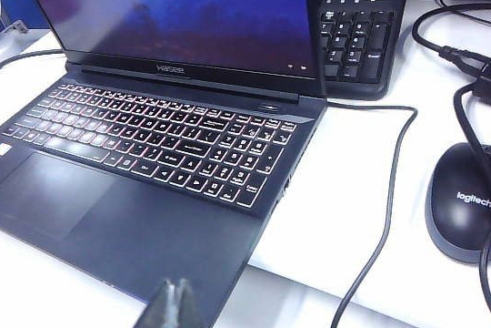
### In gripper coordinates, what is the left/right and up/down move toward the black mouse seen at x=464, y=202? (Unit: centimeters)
Aligning the claw with the black mouse seen at x=464, y=202 in the tool frame takes 16.9 centimeters to the right and 10.2 centimeters down.

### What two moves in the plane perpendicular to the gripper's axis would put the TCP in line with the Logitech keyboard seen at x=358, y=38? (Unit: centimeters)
Shift 15.8 centimeters to the right and 7.2 centimeters down.

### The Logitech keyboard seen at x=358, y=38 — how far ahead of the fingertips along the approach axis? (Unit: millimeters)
Around 367 millimeters to go.

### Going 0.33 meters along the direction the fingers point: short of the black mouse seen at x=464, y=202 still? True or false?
False.

